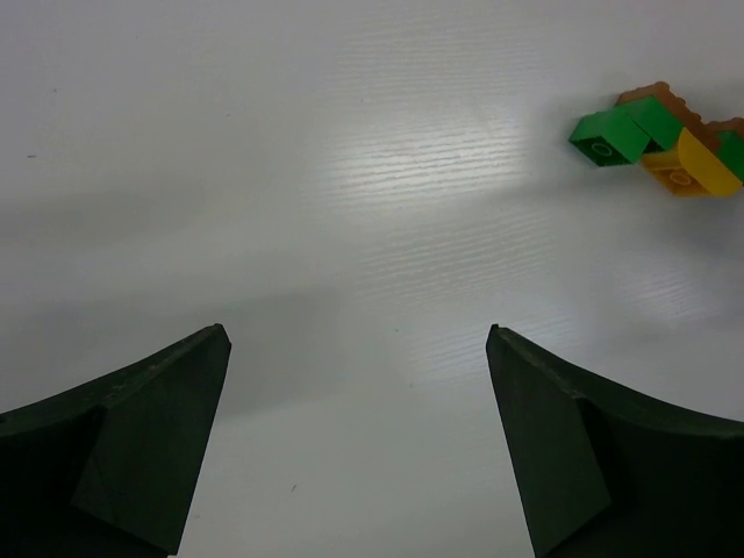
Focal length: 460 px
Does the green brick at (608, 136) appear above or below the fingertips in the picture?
Above
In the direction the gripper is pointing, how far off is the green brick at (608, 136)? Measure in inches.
Approximately 6.2 in
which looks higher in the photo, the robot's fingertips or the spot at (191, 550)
The robot's fingertips
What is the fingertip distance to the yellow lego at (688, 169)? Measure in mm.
Approximately 264 mm
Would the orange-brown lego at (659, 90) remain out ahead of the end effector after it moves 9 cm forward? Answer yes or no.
Yes
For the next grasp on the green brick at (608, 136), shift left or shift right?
Right
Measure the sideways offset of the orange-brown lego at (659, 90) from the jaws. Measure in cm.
Right 18.5 cm
